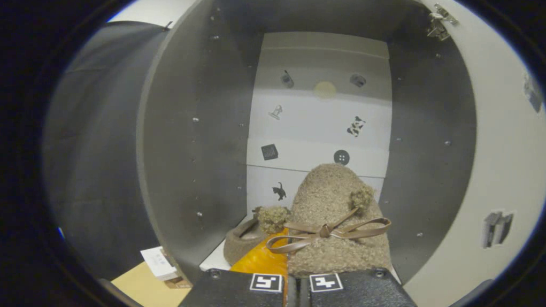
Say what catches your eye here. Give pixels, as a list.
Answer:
- fuzzy tan shoe [335, 216]

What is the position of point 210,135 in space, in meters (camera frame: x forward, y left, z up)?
(0.272, 0.102, 0.034)

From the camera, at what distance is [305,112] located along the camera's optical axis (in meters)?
0.40

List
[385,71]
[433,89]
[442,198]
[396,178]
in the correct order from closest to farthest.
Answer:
[442,198]
[433,89]
[396,178]
[385,71]

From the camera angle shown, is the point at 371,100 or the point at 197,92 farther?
the point at 371,100

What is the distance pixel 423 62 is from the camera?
17.2cm

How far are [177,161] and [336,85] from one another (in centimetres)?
38.1

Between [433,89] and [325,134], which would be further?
[325,134]

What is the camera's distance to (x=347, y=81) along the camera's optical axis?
369mm

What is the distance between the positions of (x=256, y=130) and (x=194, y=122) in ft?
0.69

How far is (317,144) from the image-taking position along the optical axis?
15.52 inches

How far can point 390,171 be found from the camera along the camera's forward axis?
0.33 meters

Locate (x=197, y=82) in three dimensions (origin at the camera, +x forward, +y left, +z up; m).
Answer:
(0.216, 0.110, 0.116)

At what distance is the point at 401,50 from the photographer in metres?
0.24

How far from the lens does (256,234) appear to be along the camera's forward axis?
0.973 ft

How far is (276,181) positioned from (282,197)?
4.7 cm

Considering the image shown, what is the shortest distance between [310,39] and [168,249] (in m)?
0.60

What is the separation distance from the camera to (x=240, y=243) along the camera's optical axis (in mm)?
222
